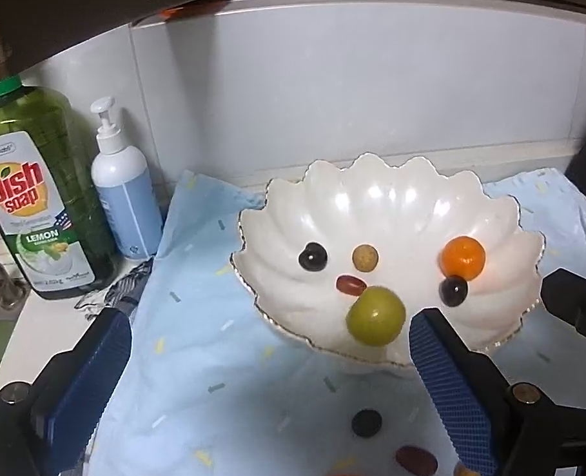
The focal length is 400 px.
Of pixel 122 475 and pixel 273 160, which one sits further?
pixel 273 160

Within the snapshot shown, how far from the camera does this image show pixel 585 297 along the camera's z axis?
0.11 meters

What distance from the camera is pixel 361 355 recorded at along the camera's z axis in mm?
298

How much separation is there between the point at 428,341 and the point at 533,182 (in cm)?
46.6

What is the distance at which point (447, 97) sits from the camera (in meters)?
0.43

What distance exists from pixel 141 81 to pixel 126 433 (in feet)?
1.09

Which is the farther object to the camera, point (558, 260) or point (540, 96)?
point (540, 96)

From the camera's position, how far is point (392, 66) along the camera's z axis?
39.8cm

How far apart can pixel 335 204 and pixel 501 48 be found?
286mm

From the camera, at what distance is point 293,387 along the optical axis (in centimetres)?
29.7

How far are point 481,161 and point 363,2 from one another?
26.0 cm

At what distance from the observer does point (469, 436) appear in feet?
0.24

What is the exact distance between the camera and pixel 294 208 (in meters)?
0.42

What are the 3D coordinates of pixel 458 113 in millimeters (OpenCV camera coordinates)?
(208, -150, 446)

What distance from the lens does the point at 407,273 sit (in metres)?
0.38

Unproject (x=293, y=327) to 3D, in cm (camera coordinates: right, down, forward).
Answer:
(0.0, 7.3, 31.7)

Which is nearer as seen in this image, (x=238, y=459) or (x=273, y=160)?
(x=238, y=459)

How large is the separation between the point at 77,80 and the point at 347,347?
37.2cm

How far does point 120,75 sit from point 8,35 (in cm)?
29.4

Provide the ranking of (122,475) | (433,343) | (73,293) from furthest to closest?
(73,293) > (122,475) > (433,343)

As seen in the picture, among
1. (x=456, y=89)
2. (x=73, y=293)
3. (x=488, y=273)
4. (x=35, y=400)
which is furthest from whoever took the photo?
(x=456, y=89)

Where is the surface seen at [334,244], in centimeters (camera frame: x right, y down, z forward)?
(4.4, 0.7, 42.1)

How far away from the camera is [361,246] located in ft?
1.26
